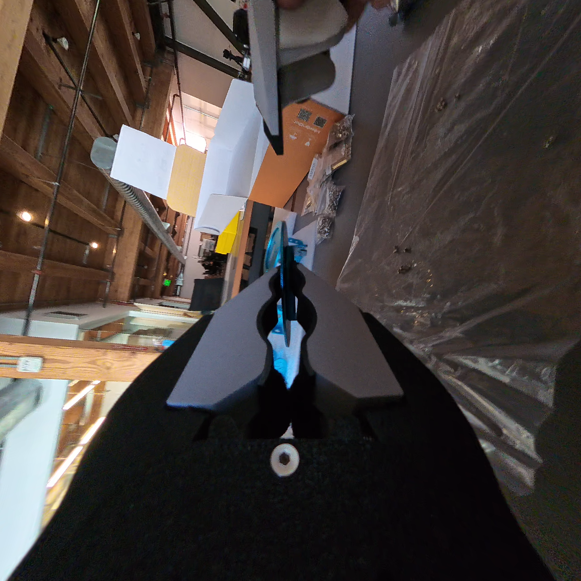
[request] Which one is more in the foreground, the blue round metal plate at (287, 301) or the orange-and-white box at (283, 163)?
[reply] the blue round metal plate
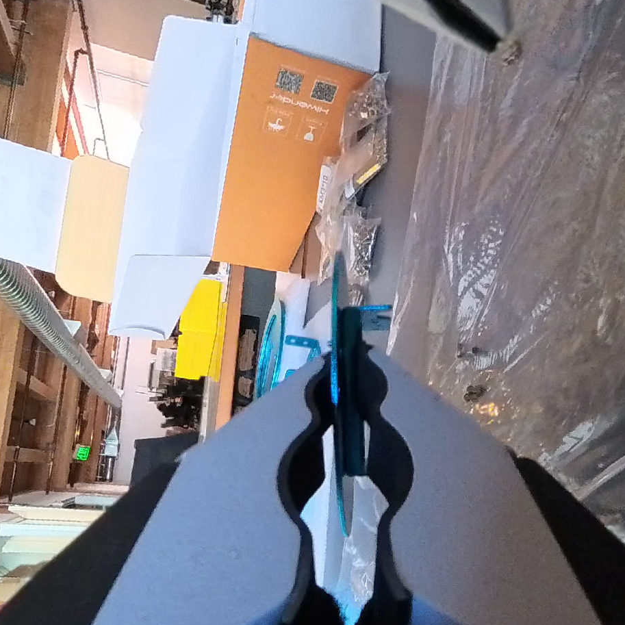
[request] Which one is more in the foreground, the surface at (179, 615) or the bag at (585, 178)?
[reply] the surface at (179, 615)
